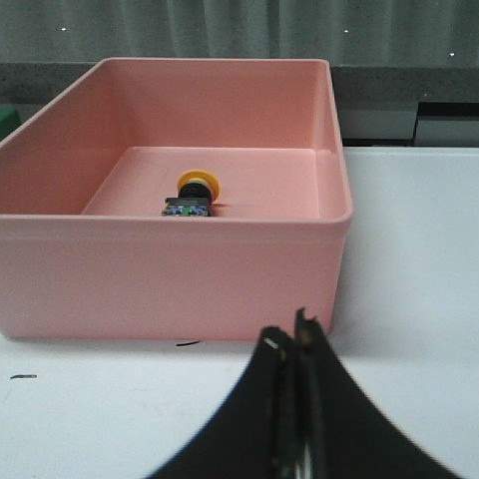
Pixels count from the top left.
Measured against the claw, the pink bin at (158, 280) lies left.
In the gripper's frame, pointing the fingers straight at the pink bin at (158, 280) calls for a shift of 78 mm left and 61 mm down.
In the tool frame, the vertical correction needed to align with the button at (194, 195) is 52 mm down.
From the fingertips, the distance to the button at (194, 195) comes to 325 mm.
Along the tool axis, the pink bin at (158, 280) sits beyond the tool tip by 163 mm.
